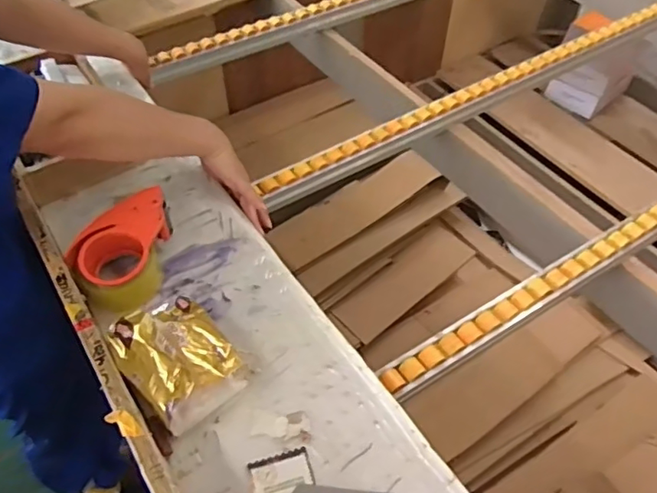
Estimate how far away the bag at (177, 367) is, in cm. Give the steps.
Opposite edges: (137, 313), (215, 411)
Real span ≈ 14.2 cm
Span in pixels = √((215 − 137)² + (411 − 313)²) = 125 px
Focal length ≈ 560 px
Distance = focal length × real span / span in pixels = 560 × 14.2 / 125 = 63.6 cm
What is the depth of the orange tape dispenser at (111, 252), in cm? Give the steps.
Opposite edges: (77, 285), (169, 219)
Real span ≈ 14.8 cm
Span in pixels = √((169 − 77)² + (285 − 219)²) = 113 px
Distance = focal length × real span / span in pixels = 560 × 14.8 / 113 = 73.3 cm
